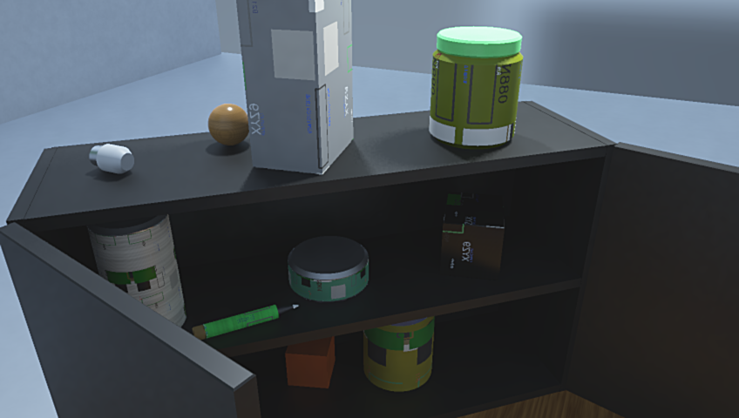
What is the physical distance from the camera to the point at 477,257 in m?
0.615

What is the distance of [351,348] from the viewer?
0.756 metres

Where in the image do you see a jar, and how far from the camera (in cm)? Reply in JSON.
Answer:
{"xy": [475, 86], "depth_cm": 51.8}

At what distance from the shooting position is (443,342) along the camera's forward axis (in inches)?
30.19

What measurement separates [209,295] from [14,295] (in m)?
1.895

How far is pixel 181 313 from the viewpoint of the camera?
1.793 ft

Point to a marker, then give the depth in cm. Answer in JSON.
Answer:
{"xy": [240, 321], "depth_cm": 54.5}

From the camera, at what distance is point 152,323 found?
1.033 ft

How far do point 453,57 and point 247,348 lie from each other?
1.073 feet

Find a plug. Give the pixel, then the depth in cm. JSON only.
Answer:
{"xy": [111, 158], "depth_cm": 48.5}

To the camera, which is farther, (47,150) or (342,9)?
(47,150)

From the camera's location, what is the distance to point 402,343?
0.647 meters

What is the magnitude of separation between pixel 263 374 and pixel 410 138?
0.352m

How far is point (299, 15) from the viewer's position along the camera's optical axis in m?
0.440

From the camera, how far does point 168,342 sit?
30.1cm

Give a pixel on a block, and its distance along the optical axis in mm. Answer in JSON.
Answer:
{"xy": [310, 362], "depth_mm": 678}

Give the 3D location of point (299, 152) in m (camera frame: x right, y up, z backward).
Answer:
(-0.060, 0.048, -0.492)

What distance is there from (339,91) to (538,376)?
43.5cm

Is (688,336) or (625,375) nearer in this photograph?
(688,336)

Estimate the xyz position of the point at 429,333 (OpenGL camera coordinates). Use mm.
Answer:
(68, -142, -662)

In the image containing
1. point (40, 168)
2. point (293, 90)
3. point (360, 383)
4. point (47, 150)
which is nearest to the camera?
point (293, 90)
